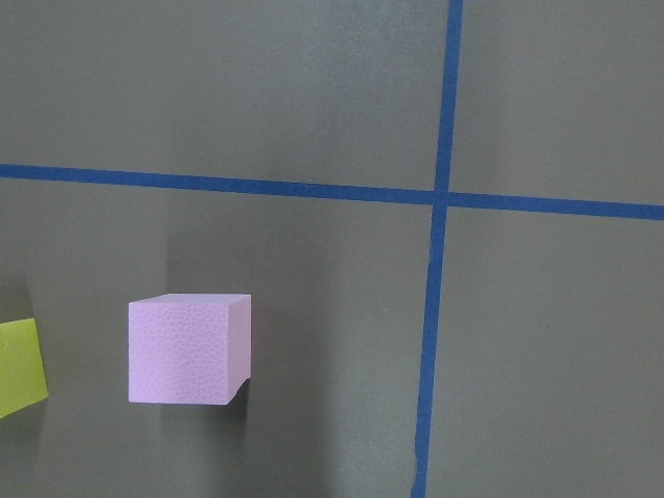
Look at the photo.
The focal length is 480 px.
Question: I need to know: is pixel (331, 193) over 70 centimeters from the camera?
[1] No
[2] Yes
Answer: 1

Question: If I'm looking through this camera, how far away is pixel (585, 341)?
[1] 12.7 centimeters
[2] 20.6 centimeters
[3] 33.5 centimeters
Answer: 3

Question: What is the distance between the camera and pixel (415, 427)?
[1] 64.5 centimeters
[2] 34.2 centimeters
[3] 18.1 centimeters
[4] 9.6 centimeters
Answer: 2

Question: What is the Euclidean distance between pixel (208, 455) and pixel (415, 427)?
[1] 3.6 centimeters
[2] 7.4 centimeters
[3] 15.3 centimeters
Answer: 3

